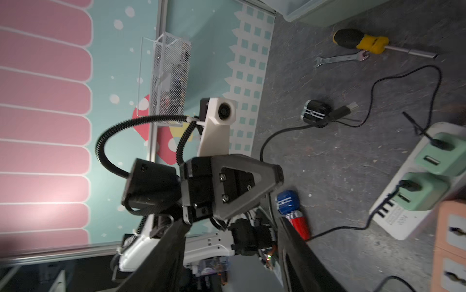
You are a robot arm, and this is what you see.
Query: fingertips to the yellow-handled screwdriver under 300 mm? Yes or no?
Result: no
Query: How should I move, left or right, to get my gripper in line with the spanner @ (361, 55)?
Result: right
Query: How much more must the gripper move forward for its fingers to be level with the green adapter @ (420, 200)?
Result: 79 mm
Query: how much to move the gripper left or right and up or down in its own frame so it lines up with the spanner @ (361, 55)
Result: right: 265 mm and up: 86 mm
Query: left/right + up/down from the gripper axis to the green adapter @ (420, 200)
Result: right: 219 mm and down: 52 mm
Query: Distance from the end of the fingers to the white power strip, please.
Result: 289 mm
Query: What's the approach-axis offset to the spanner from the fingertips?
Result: 306 mm
